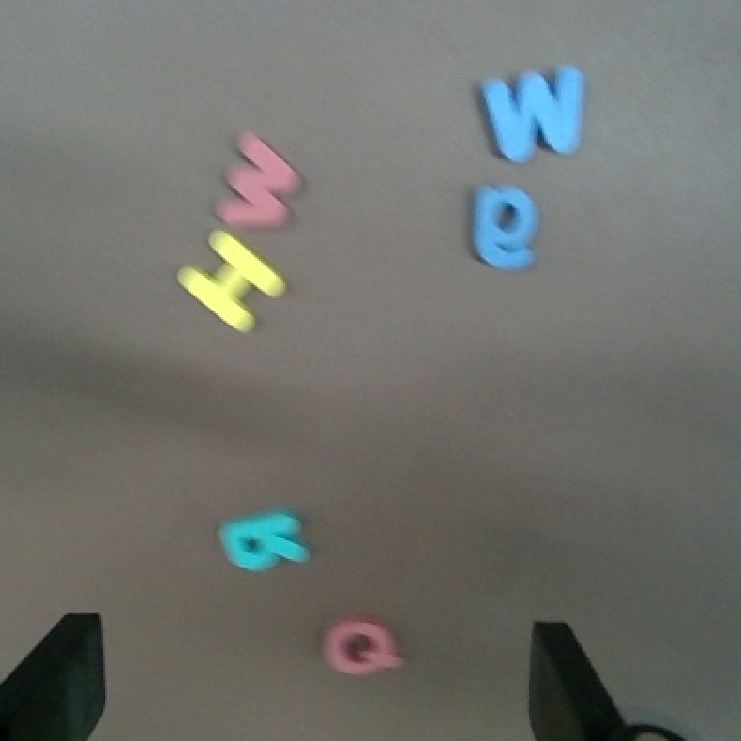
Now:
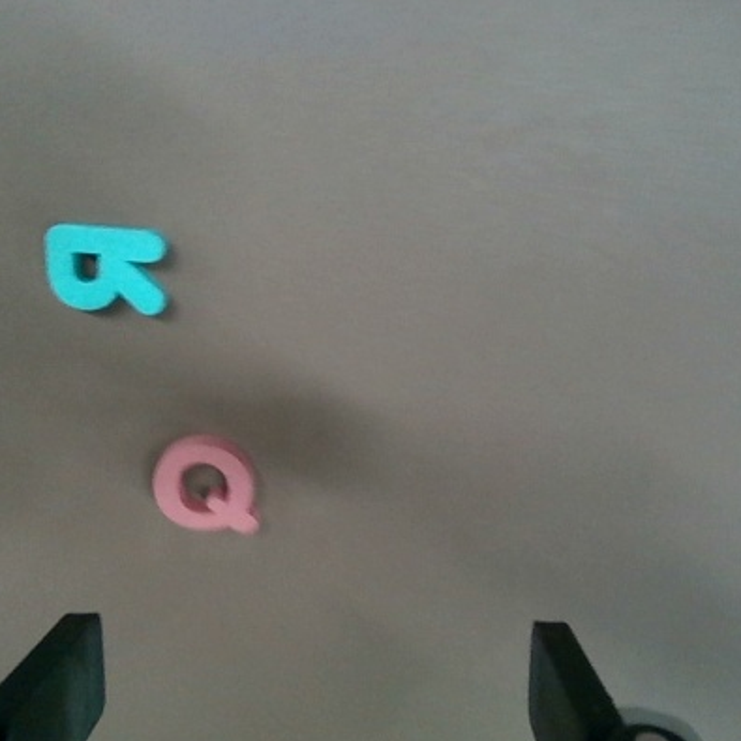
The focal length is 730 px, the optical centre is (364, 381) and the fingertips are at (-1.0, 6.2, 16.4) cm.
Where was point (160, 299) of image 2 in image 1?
[306, 551]
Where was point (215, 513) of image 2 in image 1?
[369, 661]
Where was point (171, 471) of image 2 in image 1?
[333, 641]
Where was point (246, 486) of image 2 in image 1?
[391, 642]
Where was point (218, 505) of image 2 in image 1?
[371, 655]
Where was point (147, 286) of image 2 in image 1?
[295, 547]
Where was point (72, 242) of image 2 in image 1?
[238, 533]
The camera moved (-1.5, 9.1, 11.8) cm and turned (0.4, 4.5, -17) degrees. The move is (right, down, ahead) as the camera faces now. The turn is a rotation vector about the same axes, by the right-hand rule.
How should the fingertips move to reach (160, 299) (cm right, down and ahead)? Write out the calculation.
Match in image 1: (306, 551)
Lens distortion: small
With the camera's turn undone = (306, 551) rotated by (-0.4, -4.5, 17) degrees = (200, 525)
Parallax in y = 525 - 299 = 226 px
Pixels from centre = 525 - 381 = 144 px
Depth = (focal length · move down - pixels from centre · move ahead) / parallax = (730 · 9.1 - 144 · 11.8) / 226 = (6643 - 1699.2) / 226 = 4943.8 / 226 = 21.9 cm
Right of the camera = (x - centre x) · depth / focal length = (160 - 364) · 21.9 / 730 = -6.1 cm
Down from the camera = (y - centre y) · depth / focal length = (299 - 381) · 21.9 / 730 = -2.5 cm
Offset = (right, down, depth) - fingertips = (-6.1, -2.5, 21.9) - (-1.0, 6.2, 16.4) = (-5.1, -8.7, 5.5) cm
If I closed now, would that point be between the fingertips? no
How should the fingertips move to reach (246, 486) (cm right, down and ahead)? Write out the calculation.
Match in image 1: (391, 642)
Lens distortion: small
With the camera's turn undone = (391, 642) rotated by (-0.4, -4.5, 17) degrees = (256, 637)
Parallax in y = 637 - 486 = 151 px
Pixels from centre = 637 - 381 = 256 px
Depth = (focal length · move down - pixels from centre · move ahead) / parallax = (730 · 9.1 - 256 · 11.8) / 151 = (6643 - 3020.8) / 151 = 3622.2 / 151 = 24.0 cm
Right of the camera = (x - centre x) · depth / focal length = (246 - 364) · 24.0 / 730 = -3.9 cm
Down from the camera = (y - centre y) · depth / focal length = (486 - 381) · 24.0 / 730 = 3.5 cm
Offset = (right, down, depth) - fingertips = (-3.9, 3.5, 24.0) - (-1.0, 6.2, 16.4) = (-2.9, -2.7, 7.6) cm
If I closed now, would that point be between the fingertips? no
